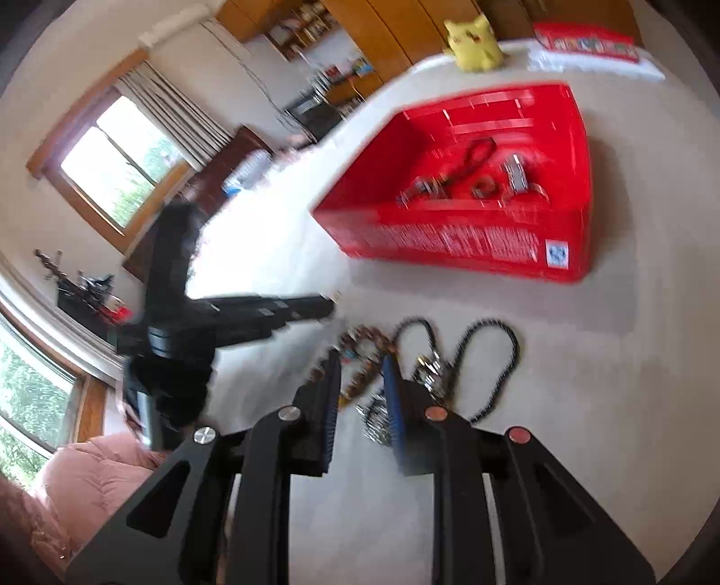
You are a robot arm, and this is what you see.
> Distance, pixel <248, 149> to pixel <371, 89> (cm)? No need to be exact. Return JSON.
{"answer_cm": 132}
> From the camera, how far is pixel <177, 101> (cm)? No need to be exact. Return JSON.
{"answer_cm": 167}
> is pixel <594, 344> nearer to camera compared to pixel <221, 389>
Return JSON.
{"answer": true}
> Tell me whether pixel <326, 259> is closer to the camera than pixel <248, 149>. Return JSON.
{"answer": true}
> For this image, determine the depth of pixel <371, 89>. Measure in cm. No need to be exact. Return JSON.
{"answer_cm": 202}
